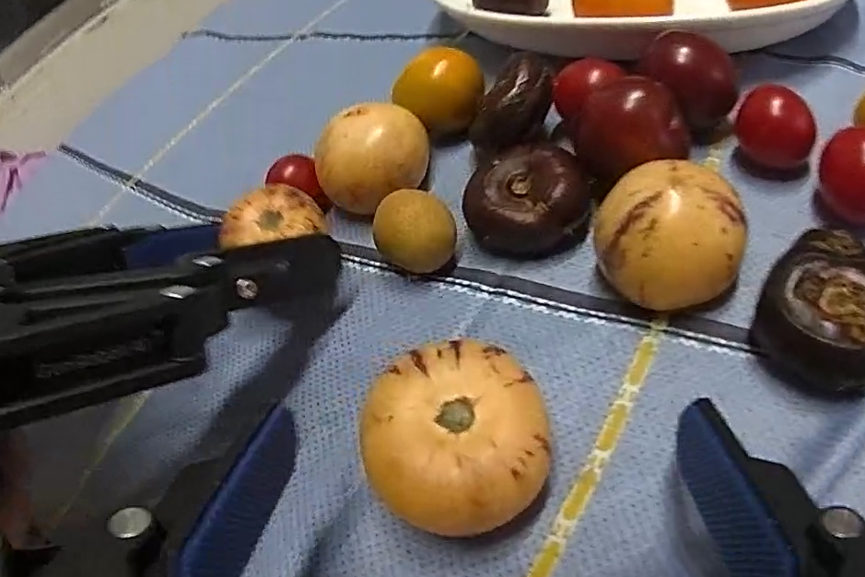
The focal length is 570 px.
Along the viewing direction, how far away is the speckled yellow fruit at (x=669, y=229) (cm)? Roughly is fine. 14 centimetres or so.
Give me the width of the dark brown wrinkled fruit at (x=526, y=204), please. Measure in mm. About 42 millimetres across.
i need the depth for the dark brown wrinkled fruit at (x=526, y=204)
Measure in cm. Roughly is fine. Around 18 centimetres.
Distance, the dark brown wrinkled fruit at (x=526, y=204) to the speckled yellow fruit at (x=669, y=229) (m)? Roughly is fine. 0.05 metres or so.
